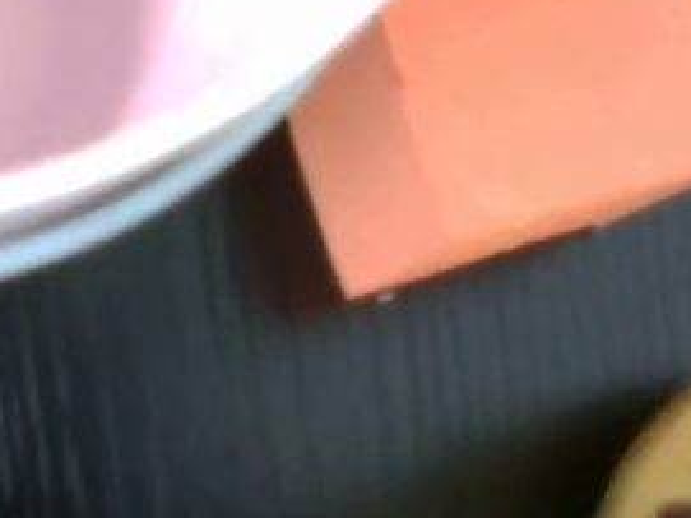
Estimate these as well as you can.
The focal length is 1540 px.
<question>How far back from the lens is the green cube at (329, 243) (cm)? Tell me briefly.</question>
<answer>There isn't a green cube in this view.</answer>
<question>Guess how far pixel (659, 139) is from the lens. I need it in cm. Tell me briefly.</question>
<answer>14.8 centimeters.</answer>
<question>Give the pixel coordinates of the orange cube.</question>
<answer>(531, 67)</answer>
